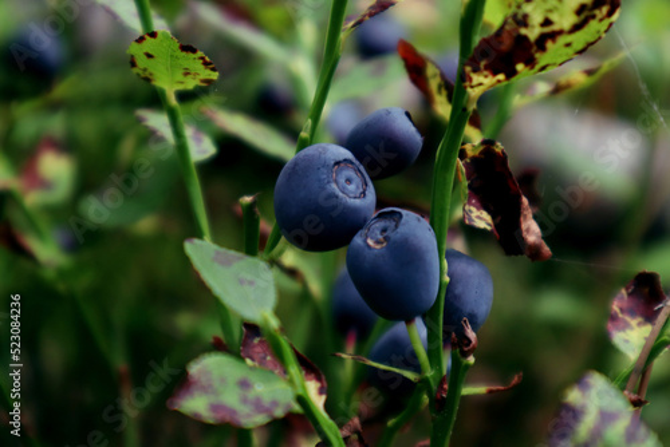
Tell me how far into the scene the red-tinged leaf at (500,201) sits, measured from the camera. Reply in plain English. In camera coordinates, the red-tinged leaf at (500,201) has a depth of 0.089 meters.
How far away from the viewer does the yellowing leaf at (170,62) sit? Reply in plain English. The yellowing leaf at (170,62) lies at roughly 0.096 meters from the camera.
I'd like the distance from the camera to the point at (473,181). Reply in plain English. Looking through the camera, the point at (473,181) is about 0.090 meters away.
